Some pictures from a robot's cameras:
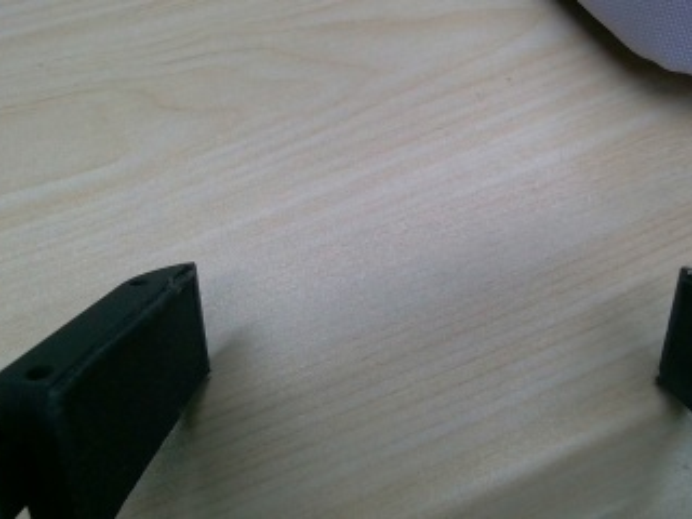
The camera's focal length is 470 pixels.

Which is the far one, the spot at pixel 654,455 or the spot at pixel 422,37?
The spot at pixel 422,37.
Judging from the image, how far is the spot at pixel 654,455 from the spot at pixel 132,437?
96 mm.
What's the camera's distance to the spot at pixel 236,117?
134 mm.
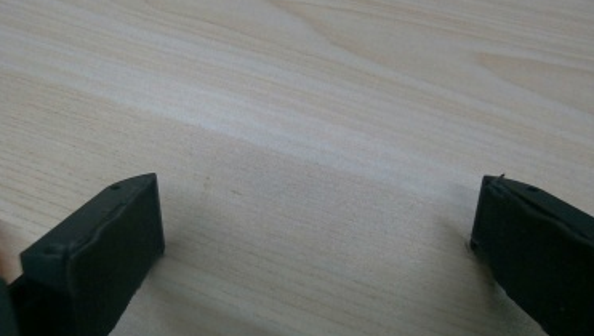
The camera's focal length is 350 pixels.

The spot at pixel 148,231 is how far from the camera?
76 mm.
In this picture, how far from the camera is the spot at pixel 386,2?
150 mm.
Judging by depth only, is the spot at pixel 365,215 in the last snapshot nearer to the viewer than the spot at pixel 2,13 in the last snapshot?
Yep.
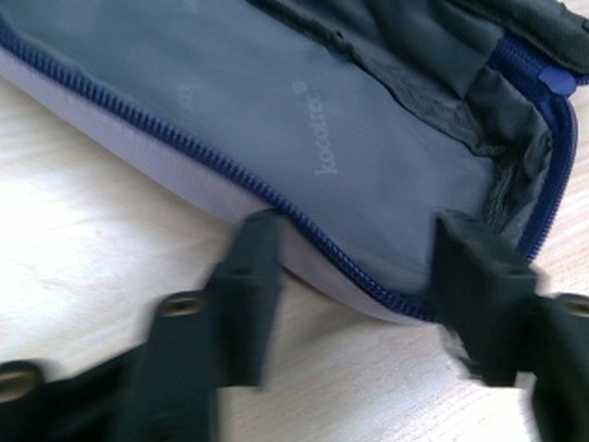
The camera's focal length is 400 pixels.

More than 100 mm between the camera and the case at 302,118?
Yep.
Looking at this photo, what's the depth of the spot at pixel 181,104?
158 mm.
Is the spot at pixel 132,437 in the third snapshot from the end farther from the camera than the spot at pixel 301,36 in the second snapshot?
Nope.
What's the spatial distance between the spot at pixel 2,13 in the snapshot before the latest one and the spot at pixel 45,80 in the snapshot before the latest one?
48 mm.
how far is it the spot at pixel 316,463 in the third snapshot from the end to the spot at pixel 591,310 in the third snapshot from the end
68 mm.
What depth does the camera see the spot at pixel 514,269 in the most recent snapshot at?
71 mm.
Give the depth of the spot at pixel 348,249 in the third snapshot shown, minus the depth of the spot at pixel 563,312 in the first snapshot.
33 mm.
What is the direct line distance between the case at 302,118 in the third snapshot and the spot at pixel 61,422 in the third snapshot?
135 mm.
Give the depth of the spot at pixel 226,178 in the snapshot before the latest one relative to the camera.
109 mm.
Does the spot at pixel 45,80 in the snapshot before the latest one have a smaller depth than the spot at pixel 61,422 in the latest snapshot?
Nope.
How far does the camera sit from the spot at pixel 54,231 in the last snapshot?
133 mm.
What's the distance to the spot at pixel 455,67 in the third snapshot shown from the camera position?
179 mm.
